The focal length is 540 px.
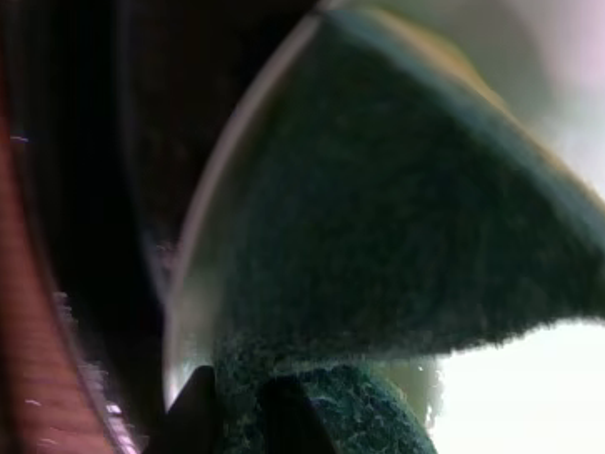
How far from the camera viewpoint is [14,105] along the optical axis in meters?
0.097

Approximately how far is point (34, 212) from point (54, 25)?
37 mm

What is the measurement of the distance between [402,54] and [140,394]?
9.0cm

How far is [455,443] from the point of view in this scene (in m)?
0.132

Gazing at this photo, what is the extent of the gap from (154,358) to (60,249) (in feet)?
0.102

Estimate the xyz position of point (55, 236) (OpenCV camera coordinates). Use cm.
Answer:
(-5.0, 0.2, 10.5)

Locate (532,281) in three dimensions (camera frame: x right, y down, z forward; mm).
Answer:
(48, 11, 120)

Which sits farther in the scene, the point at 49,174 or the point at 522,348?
the point at 522,348

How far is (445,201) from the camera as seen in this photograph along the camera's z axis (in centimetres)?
11.1

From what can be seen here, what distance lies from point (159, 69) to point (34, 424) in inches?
3.50

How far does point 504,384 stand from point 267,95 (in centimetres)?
8.3

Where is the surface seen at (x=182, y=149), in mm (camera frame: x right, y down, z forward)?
(-23, -15, 102)

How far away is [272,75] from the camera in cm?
10.0

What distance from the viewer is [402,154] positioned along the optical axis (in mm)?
107

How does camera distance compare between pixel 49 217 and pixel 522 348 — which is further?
pixel 522 348

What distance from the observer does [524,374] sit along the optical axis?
0.419ft

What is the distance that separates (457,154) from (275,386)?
0.058 metres

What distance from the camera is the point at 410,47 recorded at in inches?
4.05

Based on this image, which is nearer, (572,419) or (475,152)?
(475,152)

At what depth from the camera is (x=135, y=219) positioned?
106 mm

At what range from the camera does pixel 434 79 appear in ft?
0.347
